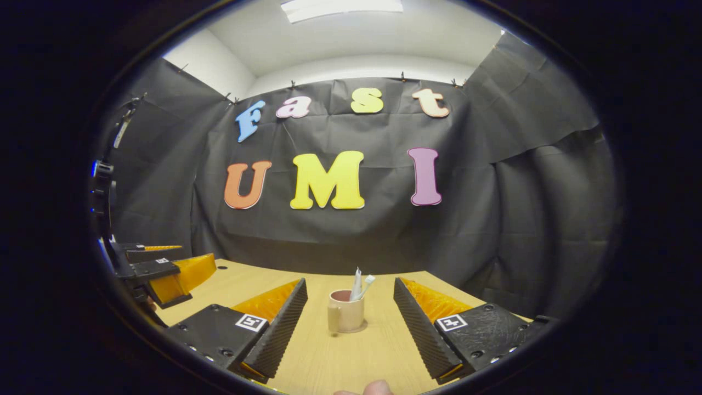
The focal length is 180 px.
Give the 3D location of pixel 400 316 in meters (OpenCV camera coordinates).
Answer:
(0.121, 0.335, 0.354)

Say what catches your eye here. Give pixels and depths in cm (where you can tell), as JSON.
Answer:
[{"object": "table", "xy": [329, 362]}, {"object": "cup", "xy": [346, 311], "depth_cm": 29.7}, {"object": "coaster", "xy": [358, 329], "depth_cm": 30.0}]

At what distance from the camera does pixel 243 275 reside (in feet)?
1.911

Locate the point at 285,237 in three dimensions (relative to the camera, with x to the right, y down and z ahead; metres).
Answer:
(-0.314, 0.184, 0.755)

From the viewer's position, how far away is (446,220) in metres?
0.733

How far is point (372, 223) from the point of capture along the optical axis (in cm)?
74.2

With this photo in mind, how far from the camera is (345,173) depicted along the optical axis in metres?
0.802

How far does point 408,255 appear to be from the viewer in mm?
732

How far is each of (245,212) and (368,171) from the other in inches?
26.50

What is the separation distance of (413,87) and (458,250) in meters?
1.224

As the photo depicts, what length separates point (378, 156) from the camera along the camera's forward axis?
2.691ft

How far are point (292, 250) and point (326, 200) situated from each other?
1.007 feet

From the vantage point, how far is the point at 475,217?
2.313 feet

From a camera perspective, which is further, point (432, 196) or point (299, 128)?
point (299, 128)

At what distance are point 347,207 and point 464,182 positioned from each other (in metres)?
0.605

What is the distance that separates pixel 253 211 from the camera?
794 mm

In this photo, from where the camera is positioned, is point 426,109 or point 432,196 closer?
point 432,196
